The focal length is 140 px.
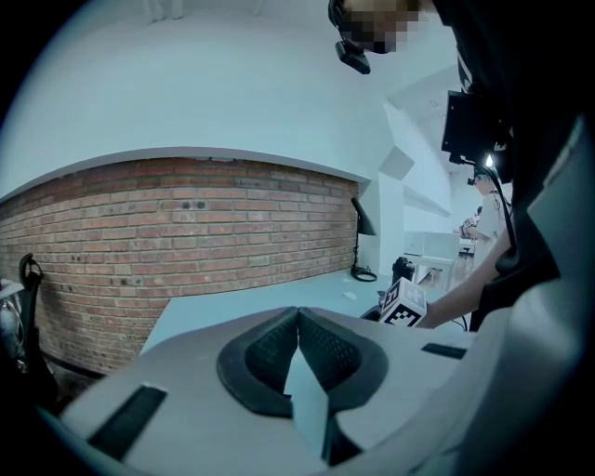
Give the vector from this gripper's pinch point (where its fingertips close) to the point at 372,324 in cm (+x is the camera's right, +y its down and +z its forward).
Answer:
(3.8, 0.2, -3.6)

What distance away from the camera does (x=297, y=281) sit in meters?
0.823

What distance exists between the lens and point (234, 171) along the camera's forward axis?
640 mm

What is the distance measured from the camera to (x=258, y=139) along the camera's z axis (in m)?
0.549

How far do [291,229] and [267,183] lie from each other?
0.287 m

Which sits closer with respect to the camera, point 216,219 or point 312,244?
point 216,219

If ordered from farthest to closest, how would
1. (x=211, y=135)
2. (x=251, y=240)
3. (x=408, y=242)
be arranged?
1. (x=408, y=242)
2. (x=251, y=240)
3. (x=211, y=135)

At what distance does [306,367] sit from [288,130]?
923 millimetres

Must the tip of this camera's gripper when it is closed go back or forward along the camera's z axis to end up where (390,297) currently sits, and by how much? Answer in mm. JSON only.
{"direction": "forward", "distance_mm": 130}

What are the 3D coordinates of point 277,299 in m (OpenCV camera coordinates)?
(-0.097, 0.289, 0.612)

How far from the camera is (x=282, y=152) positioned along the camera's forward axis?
60.3 cm

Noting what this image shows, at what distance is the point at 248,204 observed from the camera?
0.685m

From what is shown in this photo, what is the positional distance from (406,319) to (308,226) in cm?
70.9

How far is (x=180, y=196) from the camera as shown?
0.533m

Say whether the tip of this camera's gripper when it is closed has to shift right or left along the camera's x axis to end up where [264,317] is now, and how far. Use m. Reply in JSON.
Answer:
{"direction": "left", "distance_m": 0.032}

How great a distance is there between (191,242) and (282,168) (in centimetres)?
61.3

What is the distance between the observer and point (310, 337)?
88 millimetres

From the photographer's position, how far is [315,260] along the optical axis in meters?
0.899

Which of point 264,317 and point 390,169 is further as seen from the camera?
point 390,169

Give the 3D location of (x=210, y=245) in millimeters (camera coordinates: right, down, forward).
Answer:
(-422, 42, 610)

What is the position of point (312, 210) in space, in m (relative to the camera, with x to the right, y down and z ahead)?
(0.088, -0.166, 0.866)

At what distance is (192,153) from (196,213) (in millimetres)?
274

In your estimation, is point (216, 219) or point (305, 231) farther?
point (305, 231)

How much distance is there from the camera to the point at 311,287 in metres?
0.736

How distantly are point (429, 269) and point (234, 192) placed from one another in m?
3.247

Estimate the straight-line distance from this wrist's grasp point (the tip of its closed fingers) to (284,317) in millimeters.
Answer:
25

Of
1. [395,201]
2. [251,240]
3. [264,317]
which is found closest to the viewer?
[264,317]
